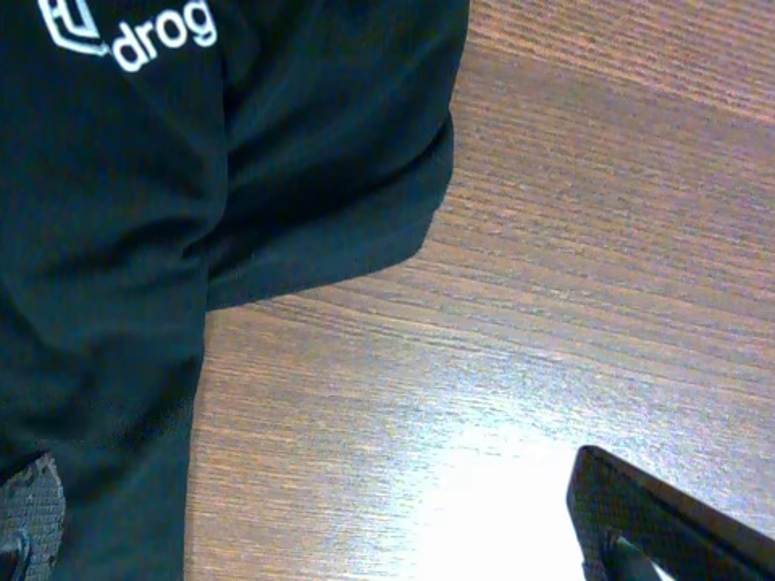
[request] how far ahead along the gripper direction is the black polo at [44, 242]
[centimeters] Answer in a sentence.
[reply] To be level with the black polo at [44, 242], the gripper must still advance 7.1cm.
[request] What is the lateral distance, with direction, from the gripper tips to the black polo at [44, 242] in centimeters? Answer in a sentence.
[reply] I need to move sideways to line up with the black polo at [44, 242], and the move is 7.9cm to the left.
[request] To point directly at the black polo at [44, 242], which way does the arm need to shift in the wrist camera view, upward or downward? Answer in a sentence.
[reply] To be aimed dead at the black polo at [44, 242], I should move in my camera view up.
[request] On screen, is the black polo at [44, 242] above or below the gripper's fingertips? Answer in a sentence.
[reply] The black polo at [44, 242] appears above the gripper's fingertips in the picture.
